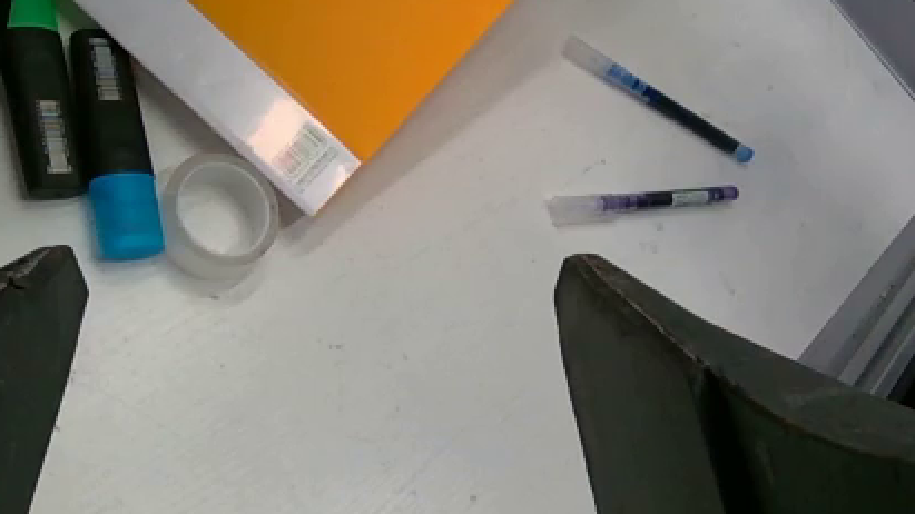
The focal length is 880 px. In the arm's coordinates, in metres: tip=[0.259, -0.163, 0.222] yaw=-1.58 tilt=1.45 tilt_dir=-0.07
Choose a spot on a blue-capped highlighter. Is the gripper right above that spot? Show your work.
Blue-capped highlighter: at (107, 107)
Going straight down, the gripper lands at: (92, 498)
Offset right in the image ≈ -0.021 m
Offset up in the image ≈ 0.150 m
Image right, in the arm's axes = (cos(yaw), sin(yaw)) = (cos(-1.58), sin(-1.58)) = (-0.009, -1.000)
Image up, in the arm's axes = (-sin(yaw), cos(yaw)) = (1.000, -0.009)
Move = offset right × image right + offset up × image up = -0.021 × (-0.009, -1.000) + 0.150 × (1.000, -0.009) = (0.150, 0.020) m
New position = tip + move = (0.259, -0.163) + (0.150, 0.020) = (0.409, -0.143) m
Distance to move = √(0.150² + 0.020²) = 0.151 m
Lined up (within 0.02 m)? 0.151 ≥ 0.02, so no
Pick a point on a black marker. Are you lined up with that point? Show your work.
Black marker: at (34, 65)
Going straight down, the gripper lands at: (92, 498)
Offset right in the image ≈ -0.053 m
Offset up in the image ≈ 0.161 m
Image right, in the arm's axes = (cos(yaw), sin(yaw)) = (cos(-1.58), sin(-1.58)) = (-0.009, -1.000)
Image up, in the arm's axes = (-sin(yaw), cos(yaw)) = (1.000, -0.009)
Move = offset right × image right + offset up × image up = -0.053 × (-0.009, -1.000) + 0.161 × (1.000, -0.009) = (0.161, 0.052) m
New position = tip + move = (0.259, -0.163) + (0.161, 0.052) = (0.420, -0.111) m
Distance to move = √(0.161² + 0.052²) = 0.169 m
Lined up (within 0.02 m)? 0.169 ≥ 0.02, so no
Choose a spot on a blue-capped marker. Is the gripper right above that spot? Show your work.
Blue-capped marker: at (582, 54)
Going straight down, the gripper lands at: (92, 498)
Offset right in the image ≈ 0.246 m
Offset up in the image ≈ 0.275 m
Image right, in the arm's axes = (cos(yaw), sin(yaw)) = (cos(-1.58), sin(-1.58)) = (-0.009, -1.000)
Image up, in the arm's axes = (-sin(yaw), cos(yaw)) = (1.000, -0.009)
Move = offset right × image right + offset up × image up = 0.246 × (-0.009, -1.000) + 0.275 × (1.000, -0.009) = (0.273, -0.248) m
New position = tip + move = (0.259, -0.163) + (0.273, -0.248) = (0.532, -0.411) m
Distance to move = √(0.273² + (-0.248)²) = 0.369 m
Lined up (within 0.02 m)? 0.369 ≥ 0.02, so no
